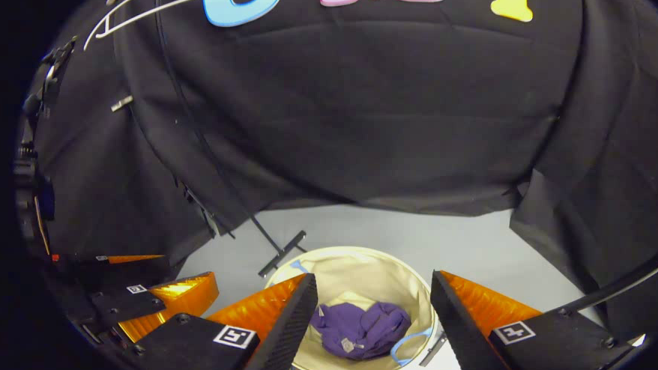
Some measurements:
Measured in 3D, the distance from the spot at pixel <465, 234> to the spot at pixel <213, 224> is 139 centimeters.
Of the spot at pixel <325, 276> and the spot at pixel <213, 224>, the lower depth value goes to the spot at pixel <325, 276>.
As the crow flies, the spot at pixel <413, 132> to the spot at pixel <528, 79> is 49 centimeters.
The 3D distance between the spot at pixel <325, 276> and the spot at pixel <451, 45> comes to 89 centimeters.
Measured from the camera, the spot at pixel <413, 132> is 79 centimeters away.
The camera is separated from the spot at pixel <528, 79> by 51 centimeters.
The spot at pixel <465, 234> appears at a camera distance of 98 centimeters.
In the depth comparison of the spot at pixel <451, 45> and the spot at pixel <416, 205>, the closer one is the spot at pixel <451, 45>.
